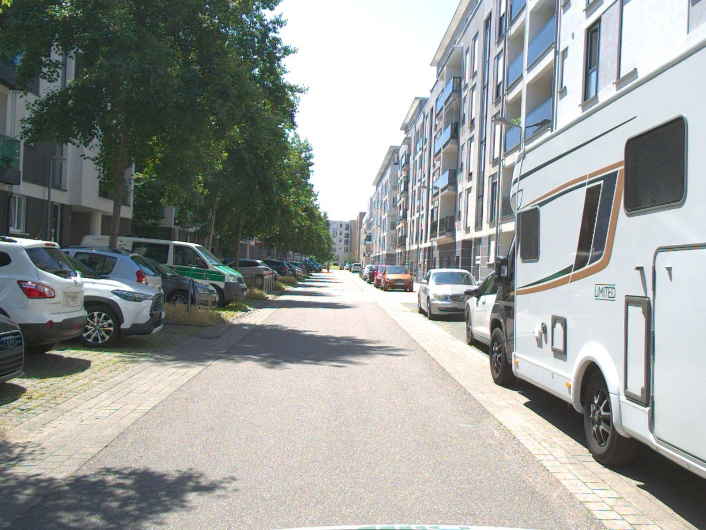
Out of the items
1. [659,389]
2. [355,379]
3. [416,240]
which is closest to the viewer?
[659,389]

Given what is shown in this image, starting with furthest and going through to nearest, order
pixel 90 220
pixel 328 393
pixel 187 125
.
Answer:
pixel 90 220 → pixel 187 125 → pixel 328 393

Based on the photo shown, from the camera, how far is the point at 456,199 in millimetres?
44744

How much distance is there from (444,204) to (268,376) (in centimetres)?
4012

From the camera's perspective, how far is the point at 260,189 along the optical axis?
30.5m

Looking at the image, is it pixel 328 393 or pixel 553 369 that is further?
pixel 328 393

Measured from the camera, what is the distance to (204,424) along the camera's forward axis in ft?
21.8

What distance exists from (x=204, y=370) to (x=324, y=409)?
3.03m

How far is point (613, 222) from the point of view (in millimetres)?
5354

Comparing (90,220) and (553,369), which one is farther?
(90,220)

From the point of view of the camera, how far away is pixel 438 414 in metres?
7.30

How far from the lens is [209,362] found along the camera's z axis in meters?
10.8

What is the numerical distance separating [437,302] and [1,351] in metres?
14.0

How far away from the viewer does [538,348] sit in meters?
7.21

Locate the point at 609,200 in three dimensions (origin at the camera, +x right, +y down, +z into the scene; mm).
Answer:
(2018, -482, 5545)

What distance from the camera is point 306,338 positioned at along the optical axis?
577 inches

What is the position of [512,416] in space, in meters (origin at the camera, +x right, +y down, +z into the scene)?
(1.66, 1.51, 7.39)

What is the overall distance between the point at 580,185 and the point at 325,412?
11.4ft

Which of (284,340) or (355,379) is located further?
(284,340)

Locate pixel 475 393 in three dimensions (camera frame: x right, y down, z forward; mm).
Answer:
(1455, 1455, 8441)

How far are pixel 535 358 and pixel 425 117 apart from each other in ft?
192

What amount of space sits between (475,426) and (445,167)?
43.0m

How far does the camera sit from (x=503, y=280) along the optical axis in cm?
881
